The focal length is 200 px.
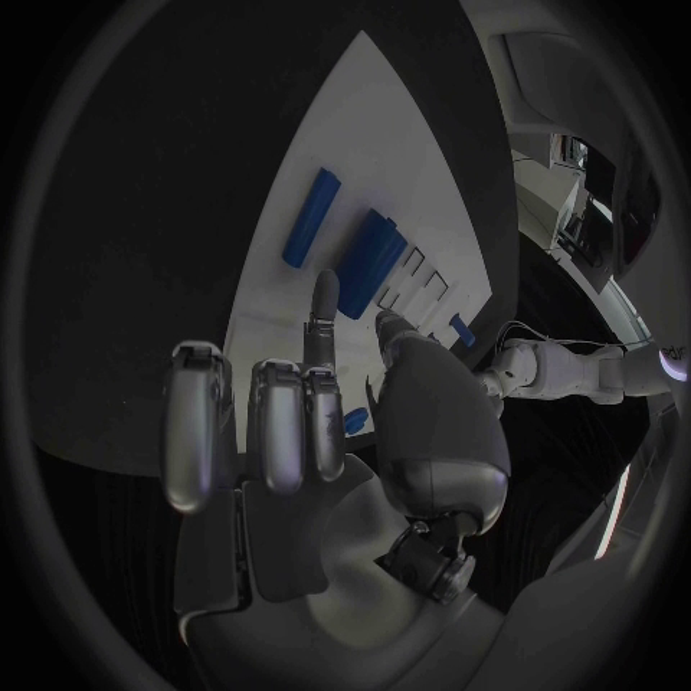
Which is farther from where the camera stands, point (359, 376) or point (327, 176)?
point (359, 376)

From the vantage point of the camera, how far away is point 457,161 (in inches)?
5.03

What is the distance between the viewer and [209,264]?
0.105 m

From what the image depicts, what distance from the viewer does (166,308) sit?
106 mm

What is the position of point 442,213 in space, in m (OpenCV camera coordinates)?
(0.098, -0.101, 0.155)

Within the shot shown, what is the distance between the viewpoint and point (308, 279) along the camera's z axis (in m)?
0.142

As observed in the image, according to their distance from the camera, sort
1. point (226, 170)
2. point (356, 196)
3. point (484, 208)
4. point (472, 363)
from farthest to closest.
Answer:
point (472, 363) → point (484, 208) → point (356, 196) → point (226, 170)

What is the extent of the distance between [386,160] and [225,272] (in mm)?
127

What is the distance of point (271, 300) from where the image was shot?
0.139m

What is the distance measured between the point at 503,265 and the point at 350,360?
324 mm

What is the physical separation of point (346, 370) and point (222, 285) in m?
0.149

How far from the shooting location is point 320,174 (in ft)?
0.306

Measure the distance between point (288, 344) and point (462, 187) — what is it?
0.209 metres

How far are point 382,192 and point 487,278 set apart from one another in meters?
0.264

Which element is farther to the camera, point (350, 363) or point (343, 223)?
point (350, 363)

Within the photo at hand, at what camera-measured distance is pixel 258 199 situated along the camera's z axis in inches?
3.79

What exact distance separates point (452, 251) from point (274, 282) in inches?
7.58

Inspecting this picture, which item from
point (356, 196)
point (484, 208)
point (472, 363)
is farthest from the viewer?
point (472, 363)

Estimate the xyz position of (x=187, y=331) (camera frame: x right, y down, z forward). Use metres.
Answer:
(-0.122, -0.008, 0.127)

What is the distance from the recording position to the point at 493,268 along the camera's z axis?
0.262 m

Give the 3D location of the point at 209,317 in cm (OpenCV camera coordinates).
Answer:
(-10.1, -1.7, 13.0)

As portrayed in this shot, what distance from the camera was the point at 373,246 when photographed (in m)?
0.119

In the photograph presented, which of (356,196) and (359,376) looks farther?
(359,376)
